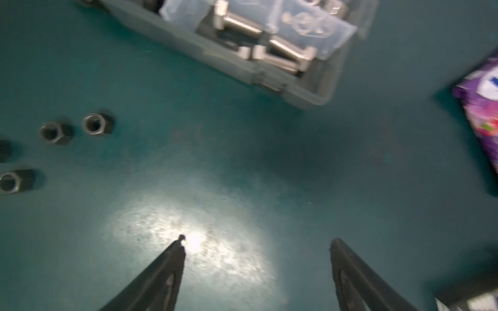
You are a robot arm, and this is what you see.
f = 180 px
Operator: How far should the fingers shift up or down, in the wrist frame, to be in line with the black nut near (97,122) in centimetres?
Robot: 2.8 centimetres up
Operator: What's the depth of the black nut near (97,122) in this frame in centimetres?
Robot: Approximately 18.7 centimetres
Operator: Sideways move to line up with the black nut near (97,122), please. In centimetres, please.
Robot: 16.8 centimetres left
